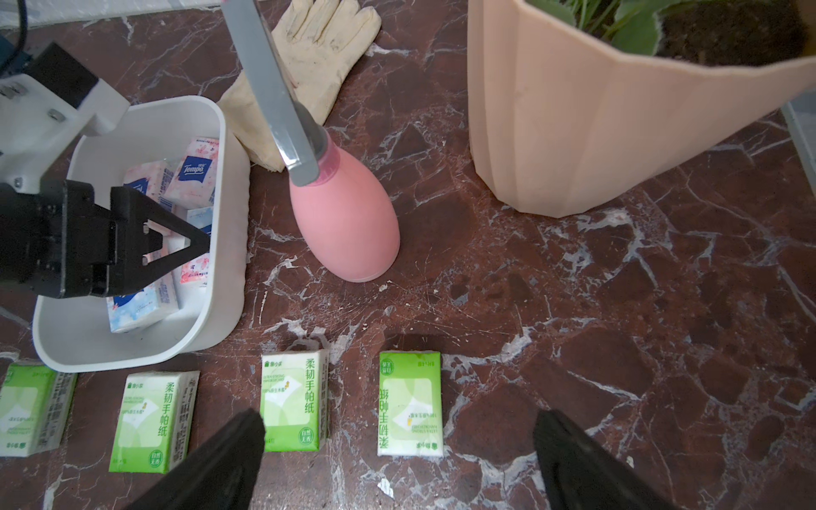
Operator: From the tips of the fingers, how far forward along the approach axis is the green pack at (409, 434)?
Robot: 8.1 cm forward.
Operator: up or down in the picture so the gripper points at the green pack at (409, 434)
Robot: It has to go down to point at the green pack at (409, 434).
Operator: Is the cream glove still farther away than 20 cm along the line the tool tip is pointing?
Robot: Yes.
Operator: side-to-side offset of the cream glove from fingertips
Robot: Should be 10.1 cm left.
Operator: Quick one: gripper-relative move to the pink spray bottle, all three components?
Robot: Move the gripper 3.9 cm left, 3.4 cm up and 11.8 cm forward.
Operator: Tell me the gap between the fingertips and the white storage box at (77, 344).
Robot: About 33.9 cm from the white storage box.
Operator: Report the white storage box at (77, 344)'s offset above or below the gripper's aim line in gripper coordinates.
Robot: In the tool frame, the vertical correction needed to align with the white storage box at (77, 344) is 9.6 cm down.
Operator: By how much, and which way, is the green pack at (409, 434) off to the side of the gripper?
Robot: Should be 0.7 cm right.
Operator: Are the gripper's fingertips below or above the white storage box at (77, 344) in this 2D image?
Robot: In the 2D image, the gripper's fingertips are below the white storage box at (77, 344).
